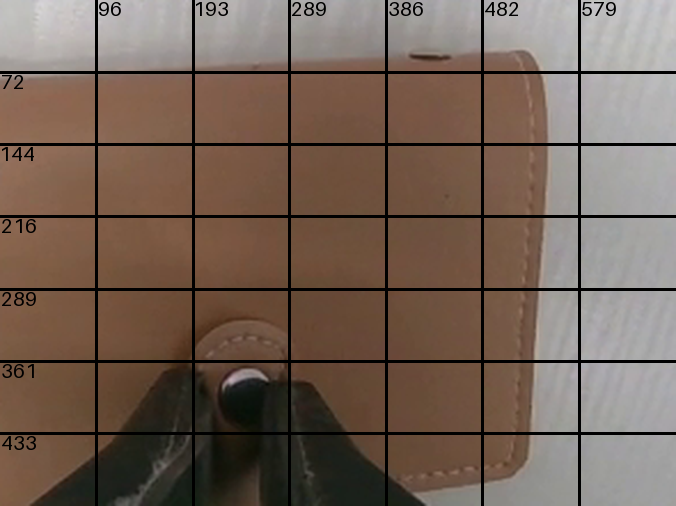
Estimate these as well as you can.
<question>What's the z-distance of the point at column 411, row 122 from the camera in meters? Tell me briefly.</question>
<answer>About 0.136 m.</answer>
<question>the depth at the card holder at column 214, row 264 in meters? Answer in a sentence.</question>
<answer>I'd say 0.134 m.</answer>
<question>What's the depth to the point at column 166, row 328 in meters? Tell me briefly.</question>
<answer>0.136 m, roughly.</answer>
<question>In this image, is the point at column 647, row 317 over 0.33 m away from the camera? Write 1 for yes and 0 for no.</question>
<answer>0</answer>
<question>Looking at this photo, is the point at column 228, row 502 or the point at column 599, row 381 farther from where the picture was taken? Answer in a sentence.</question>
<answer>I think the point at column 599, row 381.</answer>
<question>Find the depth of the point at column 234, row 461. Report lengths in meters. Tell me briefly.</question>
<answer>Roughly 0.135 m from the viewpoint.</answer>
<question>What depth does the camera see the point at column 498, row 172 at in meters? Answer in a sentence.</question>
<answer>The depth is 0.142 m.</answer>
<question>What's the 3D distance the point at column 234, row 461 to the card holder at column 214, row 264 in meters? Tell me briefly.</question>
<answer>About 0.030 m.</answer>
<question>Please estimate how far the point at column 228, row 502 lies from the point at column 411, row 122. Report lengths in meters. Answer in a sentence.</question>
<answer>The distance is about 0.065 m.</answer>
